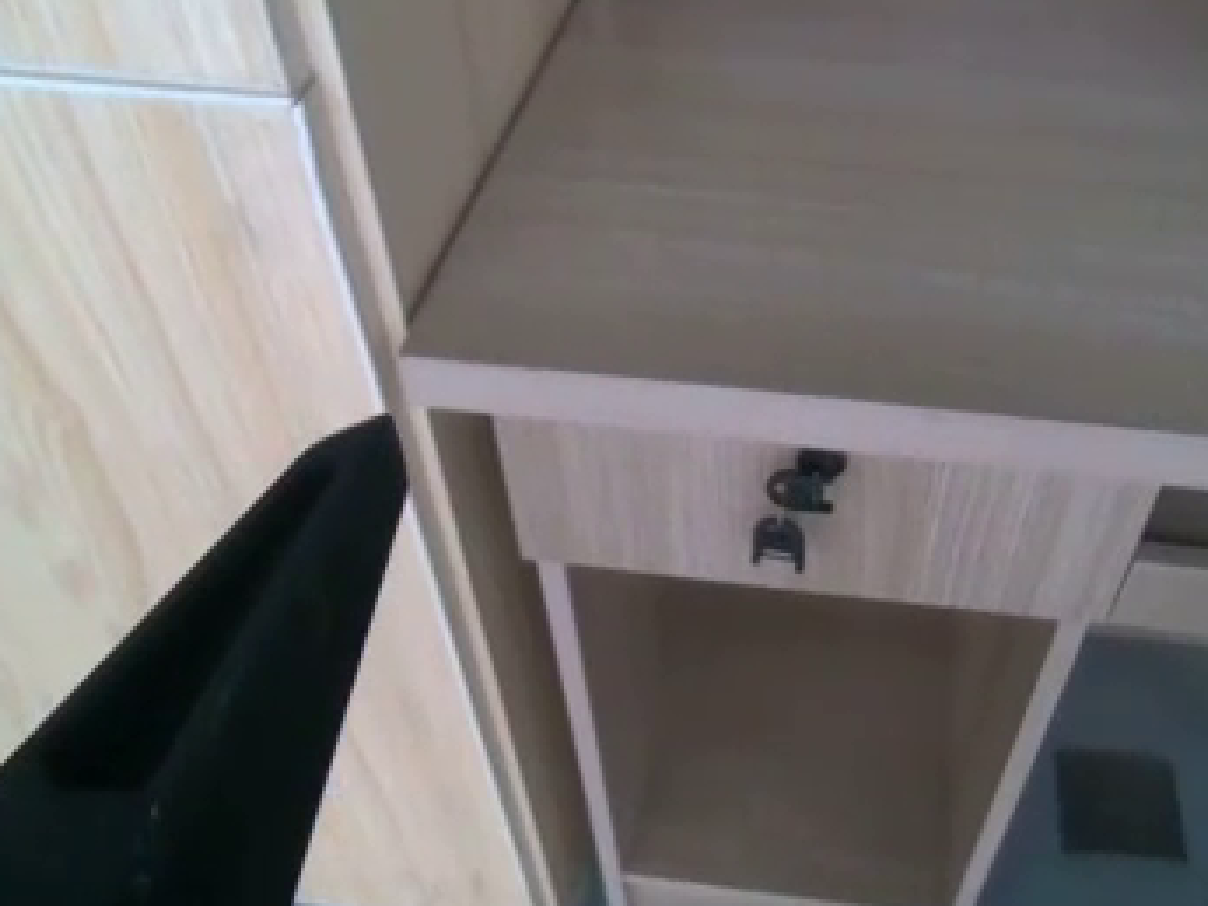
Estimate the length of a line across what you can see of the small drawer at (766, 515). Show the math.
Physical size ≈ 26.4 cm
Edges: (509, 488), (1125, 553)
Size in the image = √((1125 − 509)² + (553 − 488)²) = 619 px
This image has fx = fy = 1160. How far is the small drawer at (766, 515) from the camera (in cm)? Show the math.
Depth = focal length × physical size / size in the image = 1160 × 26.4 / 619 = 49.5 cm
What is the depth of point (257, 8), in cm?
33.8
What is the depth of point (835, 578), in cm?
51.9
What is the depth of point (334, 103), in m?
0.38
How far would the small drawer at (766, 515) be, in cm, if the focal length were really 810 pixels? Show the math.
Depth = focal length × physical size / size in the image = 810 × 26.4 / 619 = 34.5 cm
